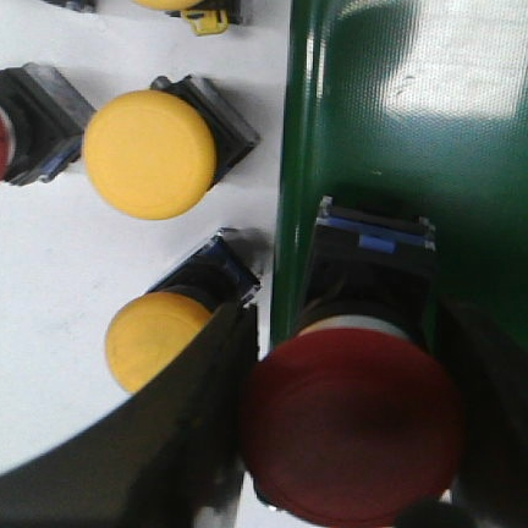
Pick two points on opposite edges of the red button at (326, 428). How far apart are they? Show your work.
True size ≈ 3.6 cm
Opposite edges: (241, 428), (462, 428)
Apparent size = 462 − 241 = 221 px
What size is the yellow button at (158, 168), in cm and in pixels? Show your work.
True size ≈ 3.7 cm
Opposite edges: (113, 100), (186, 210)
Apparent size = √((186 − 113)² + (210 − 100)²) = 132 px
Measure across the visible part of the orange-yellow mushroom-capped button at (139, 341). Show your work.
True size ≈ 3.4 cm
Opposite edges: (111, 370), (186, 296)
Apparent size = √((186 − 111)² + (370 − 296)²) = 105 px
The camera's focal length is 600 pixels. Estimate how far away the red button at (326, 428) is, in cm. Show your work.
Depth = focal length × true size ÷ apparent size = 600 × 3.6 ÷ 221 = 9.8 cm
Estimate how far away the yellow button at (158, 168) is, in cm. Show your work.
Depth = focal length × true size ÷ apparent size = 600 × 3.7 ÷ 132 = 16.8 cm
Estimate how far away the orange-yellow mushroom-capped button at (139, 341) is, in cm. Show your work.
Depth = focal length × true size ÷ apparent size = 600 × 3.4 ÷ 105 = 19.4 cm
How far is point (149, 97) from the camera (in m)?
0.17
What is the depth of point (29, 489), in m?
0.06
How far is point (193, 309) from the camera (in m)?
0.19
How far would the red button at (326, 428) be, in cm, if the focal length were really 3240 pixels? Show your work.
Depth = focal length × true size ÷ apparent size = 3240 × 3.6 ÷ 221 = 52.8 cm
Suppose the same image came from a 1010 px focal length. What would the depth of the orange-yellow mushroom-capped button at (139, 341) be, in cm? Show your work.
Depth = focal length × true size ÷ apparent size = 1010 × 3.4 ÷ 105 = 32.7 cm
